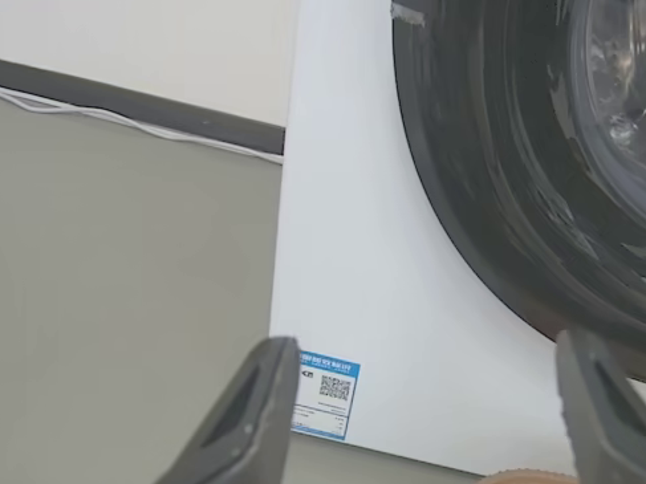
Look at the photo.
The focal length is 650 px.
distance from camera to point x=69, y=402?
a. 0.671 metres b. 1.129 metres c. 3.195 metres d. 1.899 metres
a.
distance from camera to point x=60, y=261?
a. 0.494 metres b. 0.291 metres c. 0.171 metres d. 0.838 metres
d.
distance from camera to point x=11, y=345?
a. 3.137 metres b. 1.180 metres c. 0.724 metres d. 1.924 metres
c.
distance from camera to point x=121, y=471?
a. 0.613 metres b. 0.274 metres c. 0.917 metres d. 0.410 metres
a.
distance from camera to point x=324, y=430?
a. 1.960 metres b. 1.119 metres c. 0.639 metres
c.
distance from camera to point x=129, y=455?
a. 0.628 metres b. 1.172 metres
a.
